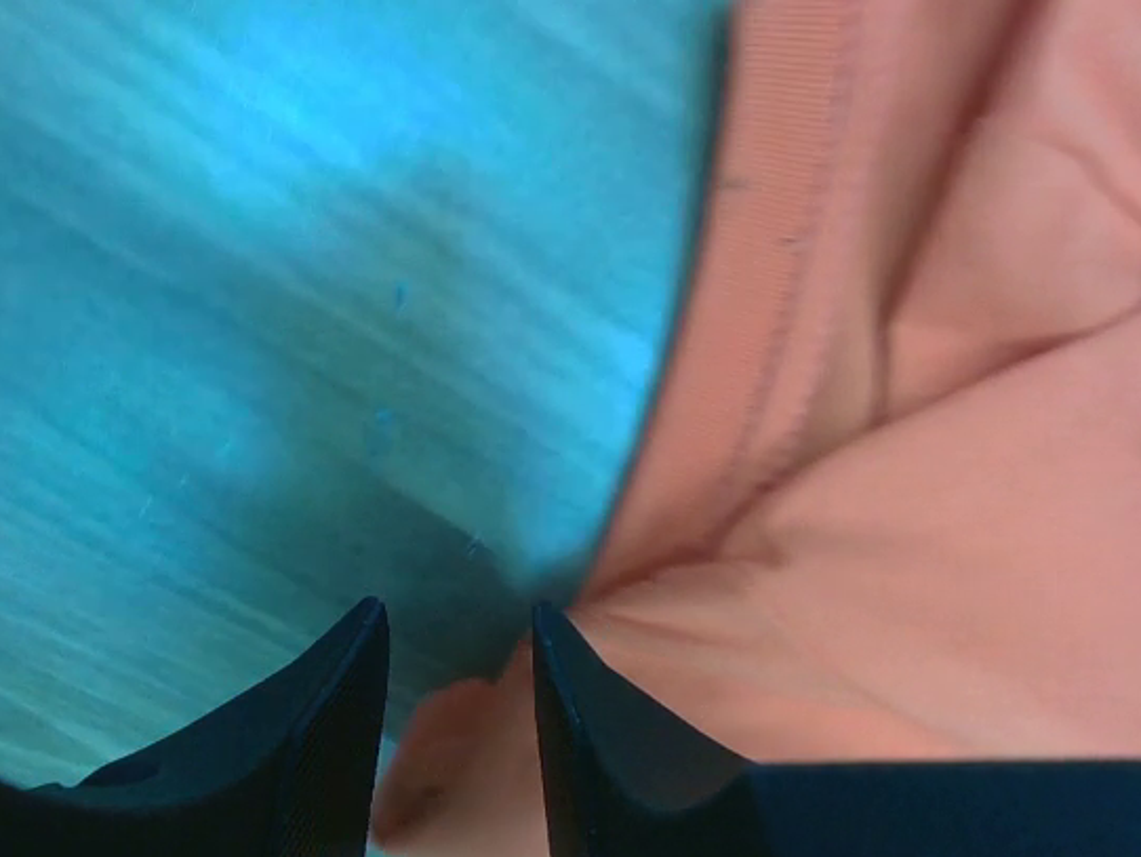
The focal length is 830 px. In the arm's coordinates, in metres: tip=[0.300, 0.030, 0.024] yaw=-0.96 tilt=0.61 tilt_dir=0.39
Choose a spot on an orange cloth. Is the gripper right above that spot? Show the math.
Orange cloth: pixel (885, 537)
Where the gripper would land: (448, 597)
Gap right in the image ≈ 0.087 m
Gap up in the image ≈ 0.010 m
Image right, in the arm's axes = (cos(yaw), sin(yaw)) = (cos(-0.96), sin(-0.96)) = (0.574, -0.819)
Image up, in the arm's axes = (-sin(yaw), cos(yaw)) = (0.819, 0.574)
Move = gap right × image right + gap up × image up = 0.087 × (0.574, -0.819) + 0.010 × (0.819, 0.574) = (0.058, -0.066) m
New position = tip + move = (0.300, 0.030) + (0.058, -0.066) = (0.358, -0.036) m
Length of the move = √(0.058² + (-0.066)²) = 0.088 m
Lined up (within 0.02 m)? 0.088 ≥ 0.02, so no
